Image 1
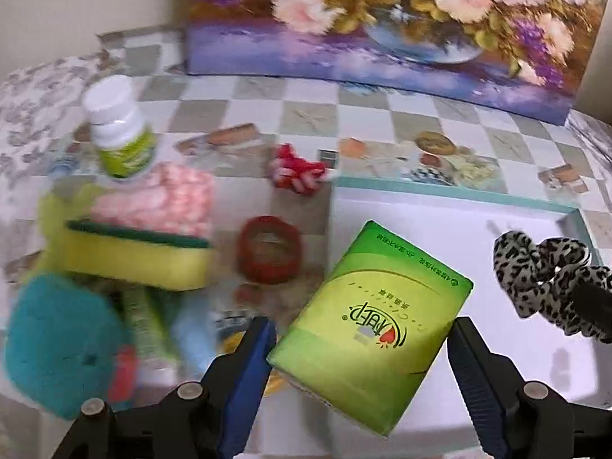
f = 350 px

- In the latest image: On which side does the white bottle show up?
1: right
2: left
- 2
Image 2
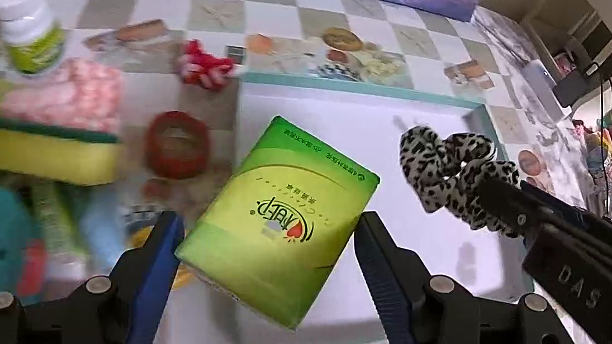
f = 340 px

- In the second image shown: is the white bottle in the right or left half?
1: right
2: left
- 2
